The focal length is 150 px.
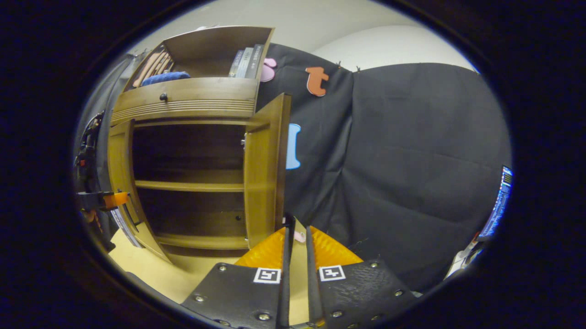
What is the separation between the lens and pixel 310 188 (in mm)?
1017

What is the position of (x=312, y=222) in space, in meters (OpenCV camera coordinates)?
(0.160, 0.506, 1.115)

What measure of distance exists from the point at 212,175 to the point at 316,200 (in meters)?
0.774

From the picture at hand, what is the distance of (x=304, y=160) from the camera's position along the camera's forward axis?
943 mm

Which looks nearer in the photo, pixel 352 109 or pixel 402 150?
pixel 402 150

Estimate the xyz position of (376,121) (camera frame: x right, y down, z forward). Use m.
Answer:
(0.519, -0.331, 0.761)

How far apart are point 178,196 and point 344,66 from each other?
1.598 metres

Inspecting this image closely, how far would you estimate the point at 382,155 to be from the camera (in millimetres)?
735

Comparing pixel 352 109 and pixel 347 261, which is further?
pixel 352 109

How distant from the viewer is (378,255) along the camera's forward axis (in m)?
0.670

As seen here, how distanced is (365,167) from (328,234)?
30.74 inches

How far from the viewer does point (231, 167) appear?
2.120ft

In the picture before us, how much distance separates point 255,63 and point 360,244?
1.318 meters

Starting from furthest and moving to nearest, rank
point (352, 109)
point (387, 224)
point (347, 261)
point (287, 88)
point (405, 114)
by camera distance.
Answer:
point (352, 109)
point (287, 88)
point (387, 224)
point (405, 114)
point (347, 261)

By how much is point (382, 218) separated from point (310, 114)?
2.853ft

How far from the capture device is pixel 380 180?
2.451ft

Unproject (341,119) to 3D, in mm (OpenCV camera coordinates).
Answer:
(338, -390, 932)

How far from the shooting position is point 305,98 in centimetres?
85.1

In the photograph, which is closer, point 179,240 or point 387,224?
point 179,240

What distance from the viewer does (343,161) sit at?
1.026m

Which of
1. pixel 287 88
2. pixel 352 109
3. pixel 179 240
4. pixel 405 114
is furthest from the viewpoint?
pixel 352 109

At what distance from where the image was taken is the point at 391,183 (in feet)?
2.237

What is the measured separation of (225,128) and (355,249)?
48.99 inches
